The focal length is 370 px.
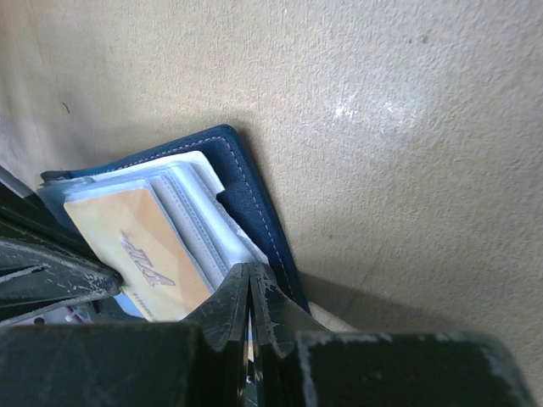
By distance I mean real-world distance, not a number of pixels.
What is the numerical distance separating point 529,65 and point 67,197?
0.17 metres

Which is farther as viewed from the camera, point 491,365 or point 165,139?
point 165,139

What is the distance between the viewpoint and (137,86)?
152 millimetres

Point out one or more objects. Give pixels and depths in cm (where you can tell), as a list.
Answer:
- card (145, 254): 16.1 cm
- cover (251, 200): 12.7 cm
- clear sleeves (195, 212)

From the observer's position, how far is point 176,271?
0.16 metres

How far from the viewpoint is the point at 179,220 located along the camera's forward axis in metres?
0.14

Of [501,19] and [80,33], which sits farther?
[80,33]

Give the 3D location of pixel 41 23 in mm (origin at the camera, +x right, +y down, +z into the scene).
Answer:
(-117, -92, 182)

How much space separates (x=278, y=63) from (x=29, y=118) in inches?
9.29

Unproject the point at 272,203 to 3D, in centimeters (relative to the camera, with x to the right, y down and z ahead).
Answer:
(0.0, 0.0, 13.1)

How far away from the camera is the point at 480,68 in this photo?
0.07 metres

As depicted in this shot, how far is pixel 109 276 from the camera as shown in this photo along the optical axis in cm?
17.1

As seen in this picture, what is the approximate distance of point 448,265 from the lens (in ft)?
0.32

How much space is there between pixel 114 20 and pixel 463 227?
5.62 inches

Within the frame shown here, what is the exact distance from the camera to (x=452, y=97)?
79mm

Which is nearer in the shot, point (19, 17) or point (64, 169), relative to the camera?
point (19, 17)

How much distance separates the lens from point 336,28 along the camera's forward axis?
0.290ft
